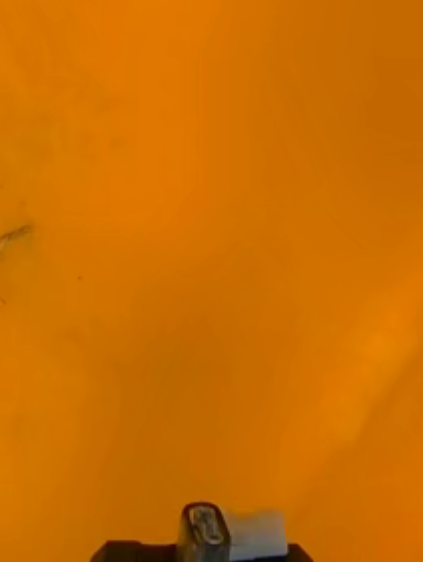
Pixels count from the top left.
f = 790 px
in the picture how much farther away pixel <0, 449> is than pixel <136, 2>
a. 22 millimeters b. 42 millimeters
Answer: b
depth of pixel <416, 34>
a. 142 millimeters b. 365 millimeters c. 228 millimeters d. 89 millimeters
Answer: a
I'd like the distance from the camera to pixel <76, 319>.
a. 84 millimeters b. 118 millimeters c. 233 millimeters d. 166 millimeters
Answer: d
How far is pixel <136, 2> located from pixel <416, 34>?
a. 28 millimeters b. 95 millimeters c. 16 millimeters d. 52 millimeters
Answer: d
Range to pixel <218, 293>?
a. 86 millimeters b. 165 millimeters c. 44 millimeters
Answer: b
Give me the range from the camera to pixel <4, 188>.
a. 234 millimeters b. 152 millimeters
Answer: b
Compute the depth of pixel <338, 329> in camera coordinates.
a. 318 millimeters b. 49 millimeters c. 91 millimeters d. 170 millimeters
Answer: d
I'm wondering how far pixel <218, 293> is from pixel <4, 188>.
a. 73 millimeters b. 48 millimeters
Answer: b
